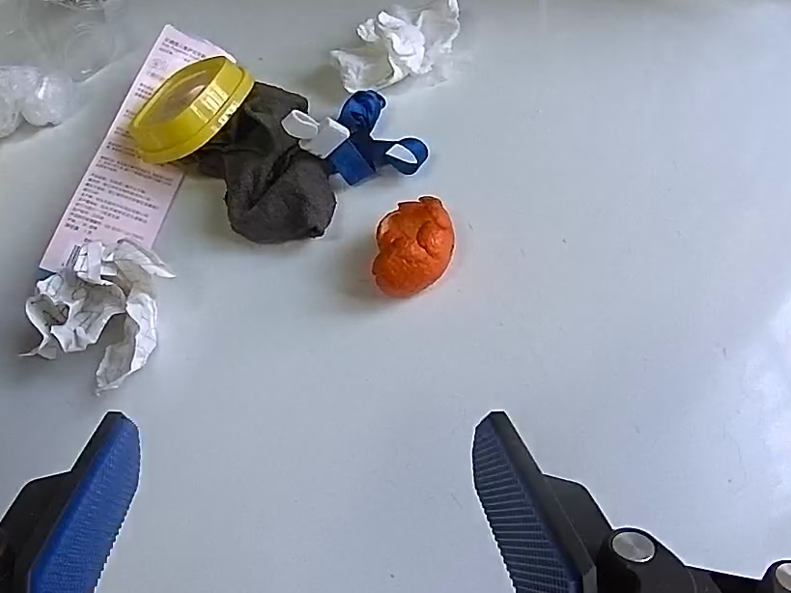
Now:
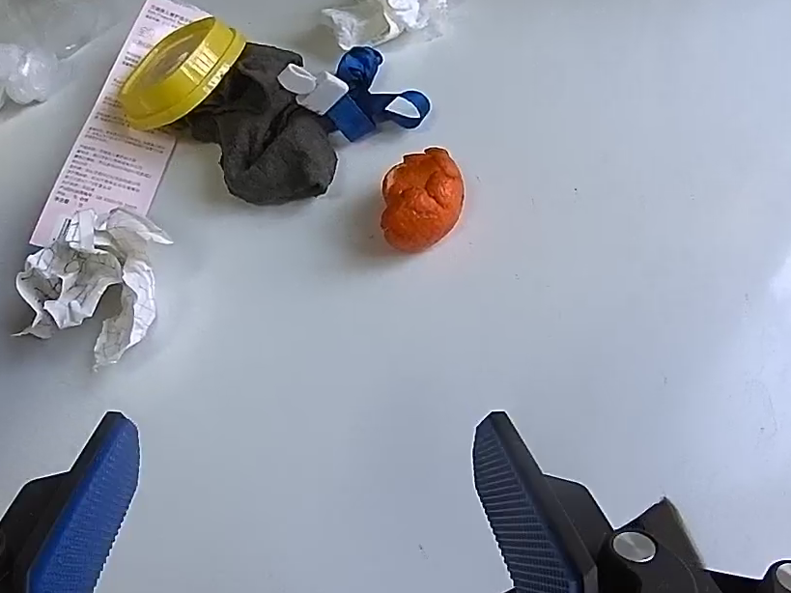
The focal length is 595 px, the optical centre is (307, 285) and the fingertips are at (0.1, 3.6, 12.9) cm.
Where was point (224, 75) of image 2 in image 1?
[232, 114]
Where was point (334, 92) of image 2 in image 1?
[335, 137]
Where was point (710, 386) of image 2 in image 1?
[683, 435]
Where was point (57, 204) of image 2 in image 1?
[67, 230]
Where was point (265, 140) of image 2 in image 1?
[267, 181]
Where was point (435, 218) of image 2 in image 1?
[424, 267]
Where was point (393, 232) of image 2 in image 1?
[384, 278]
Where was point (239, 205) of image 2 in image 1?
[240, 243]
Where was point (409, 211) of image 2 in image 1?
[399, 260]
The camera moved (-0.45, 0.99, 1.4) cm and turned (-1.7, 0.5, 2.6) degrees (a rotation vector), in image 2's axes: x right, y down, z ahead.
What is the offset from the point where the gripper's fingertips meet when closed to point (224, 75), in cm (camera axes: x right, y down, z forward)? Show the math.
Same point in image 1: (232, 114)
Lens distortion: too large to triangulate
Estimated depth: about 28.2 cm
Right of the camera: about -4.1 cm
Down from the camera: about -10.5 cm
Offset = (right, down, depth) - fingertips = (-4.1, -10.5, 28.2) - (0.1, 3.6, 12.9) = (-4.2, -14.1, 15.3) cm
Between the fingers? no
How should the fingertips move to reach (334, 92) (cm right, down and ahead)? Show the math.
Same point in image 1: (335, 137)
Lens distortion: too large to triangulate
Estimated depth: about 27.3 cm
Right of the camera: about 1.3 cm
Down from the camera: about -9.2 cm
Offset = (right, down, depth) - fingertips = (1.3, -9.2, 27.3) - (0.1, 3.6, 12.9) = (1.2, -12.8, 14.4) cm
Between the fingers? no
